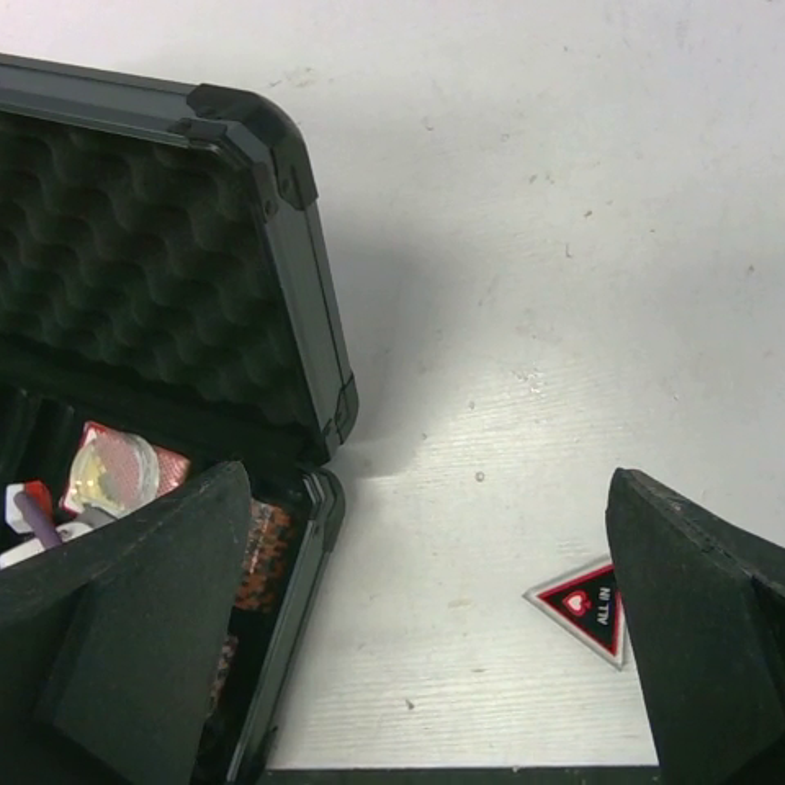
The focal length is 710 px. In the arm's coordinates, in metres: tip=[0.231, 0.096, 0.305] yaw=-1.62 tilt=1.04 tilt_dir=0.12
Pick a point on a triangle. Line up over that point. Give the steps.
Triangle: at (576, 597)
Where the gripper would land: (569, 490)
Offset right in the picture: about 0.003 m
Offset up in the picture: about -0.064 m
Picture right, in the arm's axes = (cos(yaw), sin(yaw)) = (cos(-1.62), sin(-1.62)) = (-0.049, -0.999)
Picture up, in the arm's axes = (-sin(yaw), cos(yaw)) = (0.999, -0.049)
Move = offset right * picture right + offset up * picture up = 0.003 * (-0.049, -0.999) + (-0.064) * (0.999, -0.049) = (-0.064, 0.000) m
Target = tip + move = (0.231, 0.096) + (-0.064, 0.000) = (0.167, 0.096) m
Distance to move = sqrt((-0.064)^2 + 0.000^2) = 0.064 m
Lined up already (within 0.02 m)? 0.064 >= 0.02, so no
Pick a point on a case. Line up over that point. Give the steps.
Case: at (85, 200)
Where the gripper would land: (569, 490)
Offset right in the picture: about -0.230 m
Offset up in the picture: about 0.148 m
Picture right, in the arm's axes = (cos(yaw), sin(yaw)) = (cos(-1.62), sin(-1.62)) = (-0.049, -0.999)
Picture up, in the arm's axes = (-sin(yaw), cos(yaw)) = (0.999, -0.049)
Move = offset right * picture right + offset up * picture up = -0.230 * (-0.049, -0.999) + 0.148 * (0.999, -0.049) = (0.159, 0.223) m
Target = tip + move = (0.231, 0.096) + (0.159, 0.223) = (0.390, 0.319) m
Distance to move = sqrt(0.159^2 + 0.223^2) = 0.274 m
Lined up already (within 0.02 m)? 0.274 >= 0.02, so no
